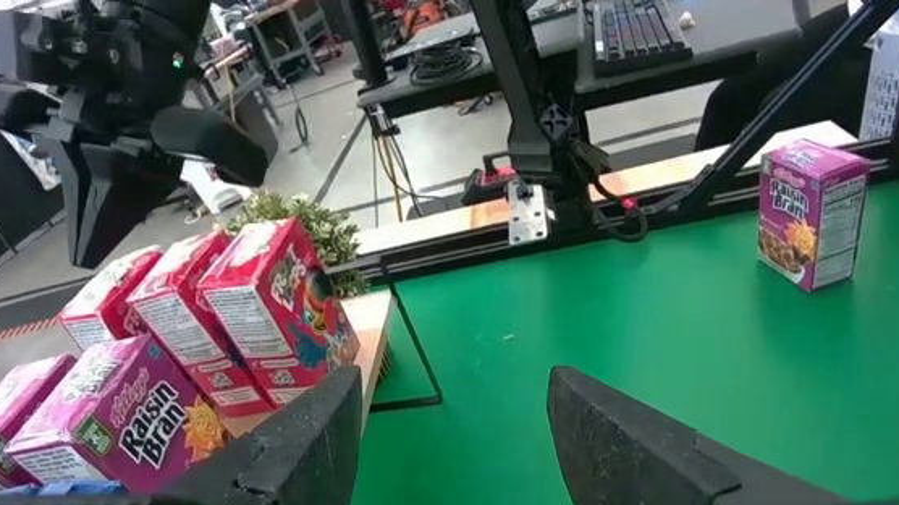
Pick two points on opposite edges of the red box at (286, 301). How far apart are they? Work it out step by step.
True span ≈ 7.8 cm
Opposite edges: (230, 336), (326, 278)
Span in the image = √((326 − 230)² + (336 − 278)²) = 112 px
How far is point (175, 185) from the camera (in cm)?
33.5
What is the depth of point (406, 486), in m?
0.471
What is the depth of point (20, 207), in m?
4.725
